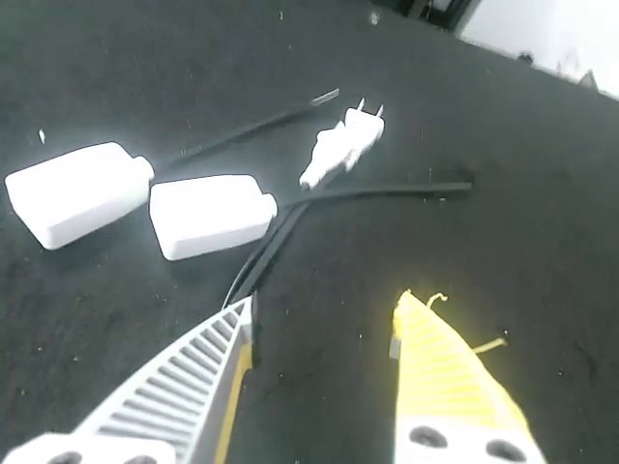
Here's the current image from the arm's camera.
- closest between the spot at pixel x=268, y=375 and the spot at pixel x=72, y=150: the spot at pixel x=268, y=375
- relative depth the spot at pixel x=412, y=259 wrt the spot at pixel x=78, y=345: 6.4 cm
- camera depth of the spot at pixel x=237, y=173: 23.3 cm
- the spot at pixel x=94, y=298 depth: 17.8 cm
- the spot at pixel x=237, y=173–the spot at pixel x=78, y=345 distance: 11.0 cm
- real distance the spot at pixel x=412, y=259 to the spot at pixel x=501, y=346: 5.9 cm
- lens-to-spot at pixel x=501, y=346 distance: 21.7 cm
